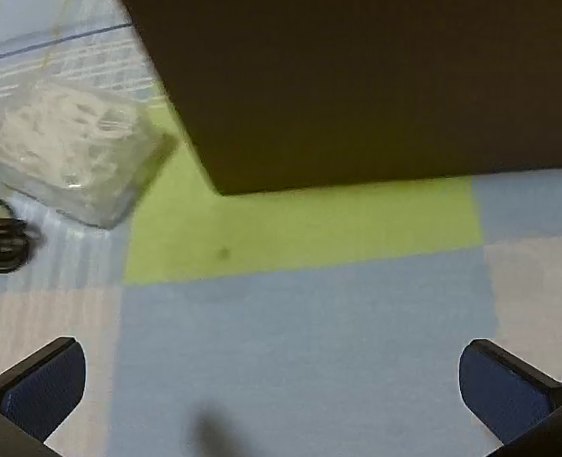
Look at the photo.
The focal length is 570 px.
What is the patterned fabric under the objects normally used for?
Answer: Fabric like this is normally used to cover a surface such as a bed or a table.
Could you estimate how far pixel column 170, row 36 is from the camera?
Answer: 16.8 centimeters
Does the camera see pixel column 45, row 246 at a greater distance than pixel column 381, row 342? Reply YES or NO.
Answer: YES
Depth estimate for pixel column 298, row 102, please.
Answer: 19.4 centimeters
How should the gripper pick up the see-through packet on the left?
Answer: Close the fingers gently around its sides, so that the thin clear wrapping isn't torn or crushed.
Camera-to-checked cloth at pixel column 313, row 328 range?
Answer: 21.2 centimeters
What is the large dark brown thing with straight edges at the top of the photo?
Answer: It looks like a box or some other boxy object, though only part of it is in view.
